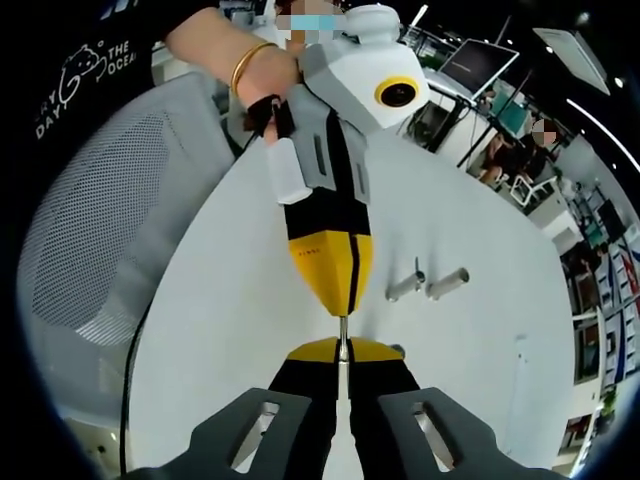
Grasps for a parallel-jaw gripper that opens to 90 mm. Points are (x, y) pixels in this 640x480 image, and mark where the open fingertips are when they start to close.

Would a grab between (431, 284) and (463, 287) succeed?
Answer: Yes

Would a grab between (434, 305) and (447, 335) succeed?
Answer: No

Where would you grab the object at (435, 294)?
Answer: [[441, 270], [454, 298]]

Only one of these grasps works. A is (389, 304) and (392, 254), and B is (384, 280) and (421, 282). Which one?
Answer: B

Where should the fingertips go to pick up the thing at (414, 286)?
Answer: [[394, 276], [416, 294]]

